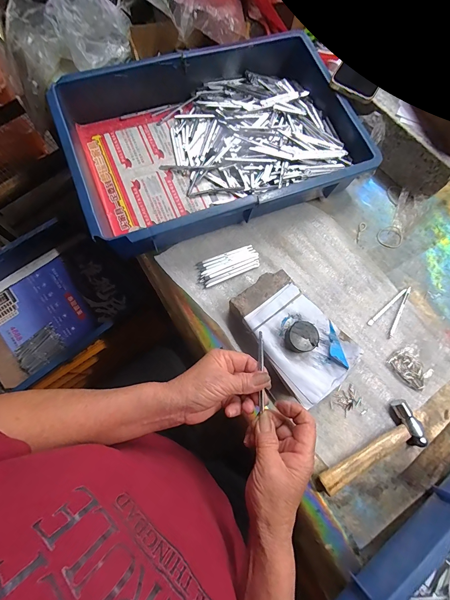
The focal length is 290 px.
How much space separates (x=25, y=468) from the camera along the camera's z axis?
213 mm

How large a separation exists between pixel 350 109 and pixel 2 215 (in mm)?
1006

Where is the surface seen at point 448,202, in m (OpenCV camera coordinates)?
(0.387, -0.169, 0.494)

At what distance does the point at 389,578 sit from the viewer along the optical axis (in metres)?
0.30

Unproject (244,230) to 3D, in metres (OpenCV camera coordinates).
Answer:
(0.031, -0.111, 0.453)

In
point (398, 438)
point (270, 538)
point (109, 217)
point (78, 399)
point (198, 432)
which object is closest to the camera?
point (270, 538)

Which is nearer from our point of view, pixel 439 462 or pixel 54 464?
pixel 54 464

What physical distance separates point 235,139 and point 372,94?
216 mm

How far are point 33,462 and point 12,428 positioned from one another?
5.8 centimetres

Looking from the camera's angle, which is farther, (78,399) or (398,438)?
(398,438)

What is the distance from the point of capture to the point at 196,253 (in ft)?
1.43

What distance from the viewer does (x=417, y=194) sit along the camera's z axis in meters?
0.47

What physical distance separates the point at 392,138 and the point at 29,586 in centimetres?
63.1

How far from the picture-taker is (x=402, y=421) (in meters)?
0.39

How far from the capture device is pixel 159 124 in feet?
1.59

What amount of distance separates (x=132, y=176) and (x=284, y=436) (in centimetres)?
43.0

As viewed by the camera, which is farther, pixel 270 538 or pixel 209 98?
pixel 209 98

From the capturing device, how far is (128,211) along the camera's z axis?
1.451ft

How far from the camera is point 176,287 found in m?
0.43

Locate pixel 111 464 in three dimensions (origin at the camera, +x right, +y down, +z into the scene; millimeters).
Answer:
(-101, 146, 254)

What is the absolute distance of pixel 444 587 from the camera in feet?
1.01

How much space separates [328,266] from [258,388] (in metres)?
0.24

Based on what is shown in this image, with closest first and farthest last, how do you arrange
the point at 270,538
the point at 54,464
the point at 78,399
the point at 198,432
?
the point at 54,464 < the point at 270,538 < the point at 78,399 < the point at 198,432
